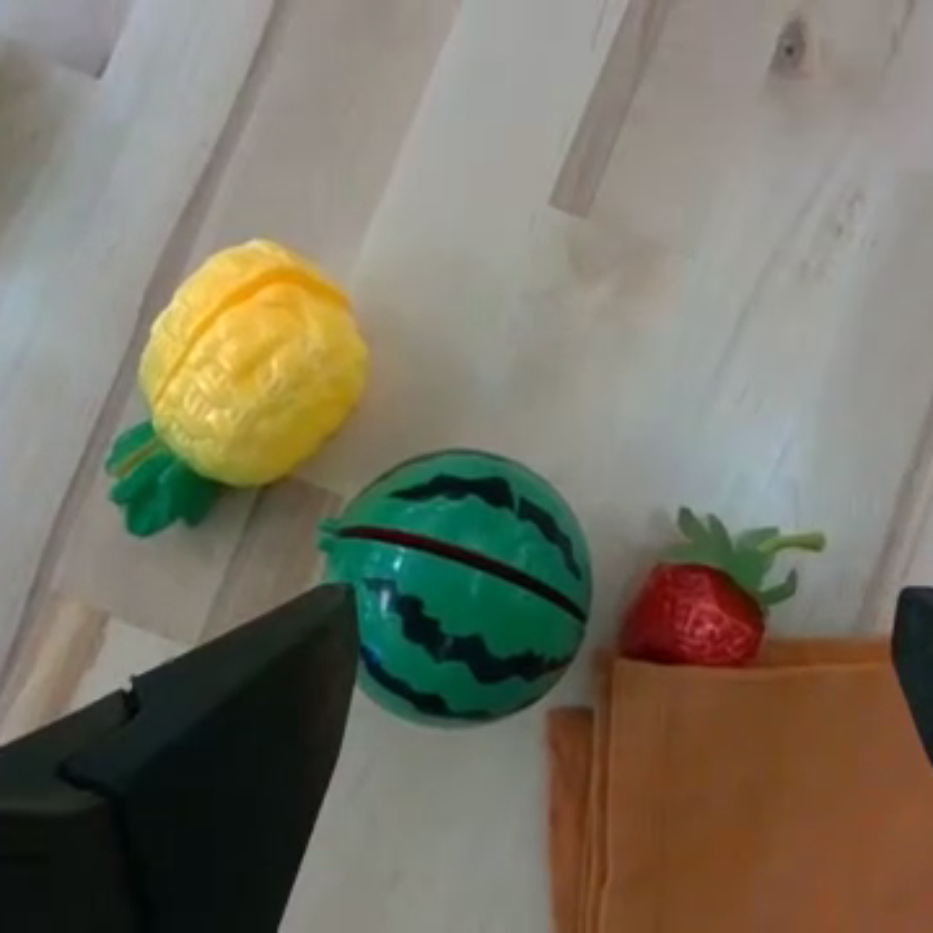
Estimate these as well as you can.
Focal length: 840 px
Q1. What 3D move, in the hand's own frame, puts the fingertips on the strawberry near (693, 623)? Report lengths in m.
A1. 0.023 right, 0.046 down, 0.078 forward

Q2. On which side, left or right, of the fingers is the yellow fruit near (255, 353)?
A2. left

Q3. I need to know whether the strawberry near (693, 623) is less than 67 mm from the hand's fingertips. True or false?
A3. false

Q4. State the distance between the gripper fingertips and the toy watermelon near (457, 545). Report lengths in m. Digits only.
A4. 0.071

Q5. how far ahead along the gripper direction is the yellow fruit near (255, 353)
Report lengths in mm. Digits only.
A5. 88

